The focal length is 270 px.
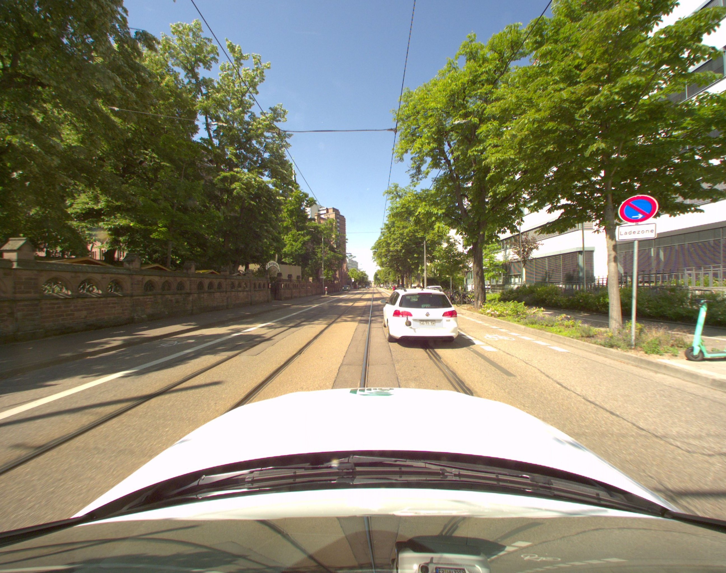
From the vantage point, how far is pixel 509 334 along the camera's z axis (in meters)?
8.43

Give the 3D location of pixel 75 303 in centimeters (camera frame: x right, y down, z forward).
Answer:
(-960, 59, 891)

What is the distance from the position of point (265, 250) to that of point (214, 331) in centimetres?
2026

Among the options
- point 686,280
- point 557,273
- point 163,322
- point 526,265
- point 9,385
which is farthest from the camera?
point 526,265

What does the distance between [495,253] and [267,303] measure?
2551cm

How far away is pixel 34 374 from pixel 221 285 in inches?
500

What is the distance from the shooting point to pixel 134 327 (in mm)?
10496

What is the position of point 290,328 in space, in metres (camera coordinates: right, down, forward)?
(-2.94, 1.61, 10.28)

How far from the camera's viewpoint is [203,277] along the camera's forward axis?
15803mm

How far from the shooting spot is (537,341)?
7.52 metres

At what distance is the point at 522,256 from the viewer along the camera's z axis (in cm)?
2414

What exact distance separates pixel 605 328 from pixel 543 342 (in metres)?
1.53

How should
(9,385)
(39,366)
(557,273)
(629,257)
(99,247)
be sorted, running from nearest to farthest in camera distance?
1. (9,385)
2. (39,366)
3. (99,247)
4. (629,257)
5. (557,273)

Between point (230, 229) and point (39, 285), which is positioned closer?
point (39, 285)

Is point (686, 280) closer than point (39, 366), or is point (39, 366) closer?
point (39, 366)

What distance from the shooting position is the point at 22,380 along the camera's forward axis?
5.06 meters

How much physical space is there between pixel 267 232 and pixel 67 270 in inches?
592

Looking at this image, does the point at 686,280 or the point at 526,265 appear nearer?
the point at 686,280

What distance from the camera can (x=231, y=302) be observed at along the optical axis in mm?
18435

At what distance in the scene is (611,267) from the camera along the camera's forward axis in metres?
21.4

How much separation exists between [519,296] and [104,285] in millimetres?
22237

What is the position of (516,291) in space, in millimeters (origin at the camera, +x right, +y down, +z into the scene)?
(11439, 481, 21002)

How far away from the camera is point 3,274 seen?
721 cm
